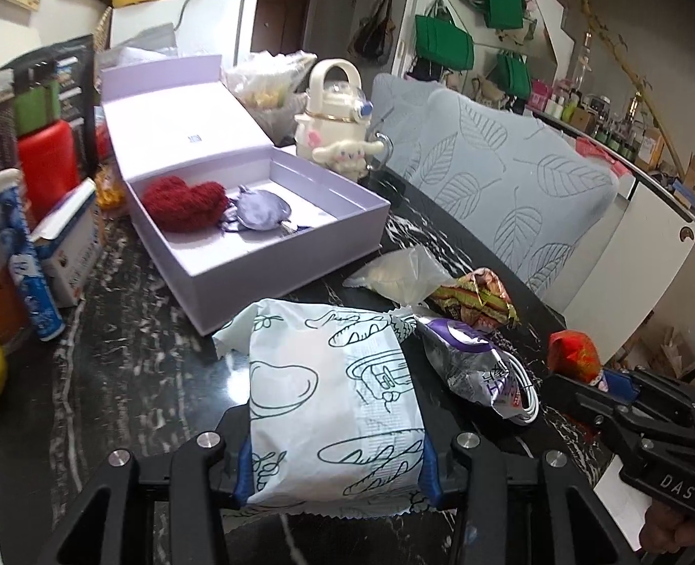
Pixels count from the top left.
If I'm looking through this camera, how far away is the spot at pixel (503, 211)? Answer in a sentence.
The estimated depth of the spot at pixel (503, 211) from the camera is 50.5 centimetres.
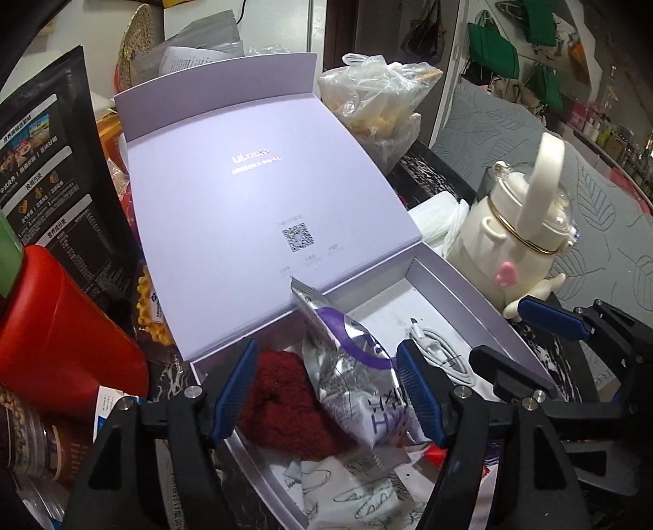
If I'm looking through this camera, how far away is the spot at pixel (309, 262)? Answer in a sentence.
The estimated depth of the spot at pixel (309, 262) from the camera is 18.0 centimetres.
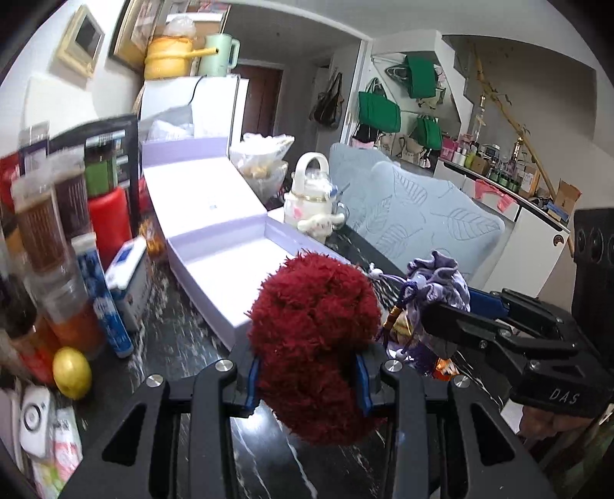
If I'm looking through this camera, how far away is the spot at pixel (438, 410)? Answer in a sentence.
The estimated depth of the spot at pixel (438, 410) from the camera is 6.1 centimetres.
